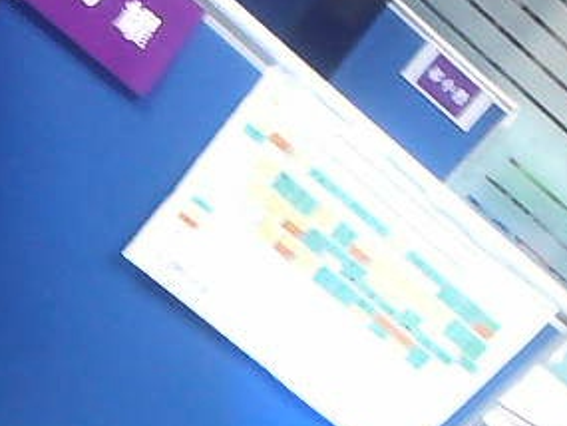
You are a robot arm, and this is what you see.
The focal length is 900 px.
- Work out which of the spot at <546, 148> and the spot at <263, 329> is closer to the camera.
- The spot at <263, 329>.
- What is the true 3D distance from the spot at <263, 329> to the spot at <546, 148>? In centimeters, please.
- 131.1 centimetres.
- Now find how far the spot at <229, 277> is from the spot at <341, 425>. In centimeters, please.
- 16.0 centimetres.
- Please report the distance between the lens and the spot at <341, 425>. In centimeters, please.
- 76.2 centimetres.
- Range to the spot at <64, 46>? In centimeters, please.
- 73.1 centimetres.
